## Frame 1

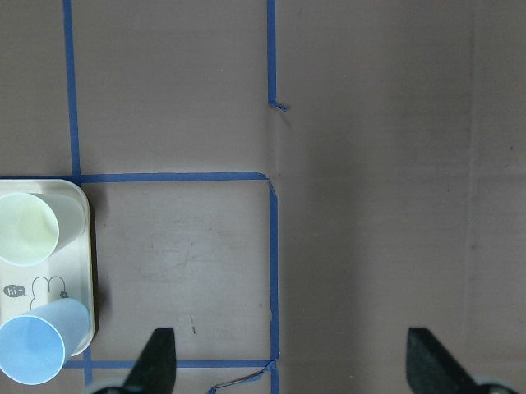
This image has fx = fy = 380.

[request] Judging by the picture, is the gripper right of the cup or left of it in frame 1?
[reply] right
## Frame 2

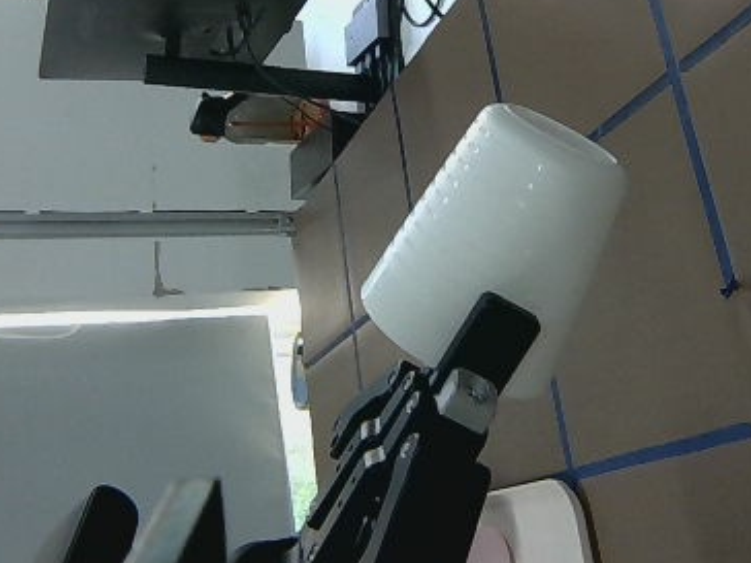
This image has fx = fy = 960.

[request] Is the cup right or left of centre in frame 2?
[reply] right
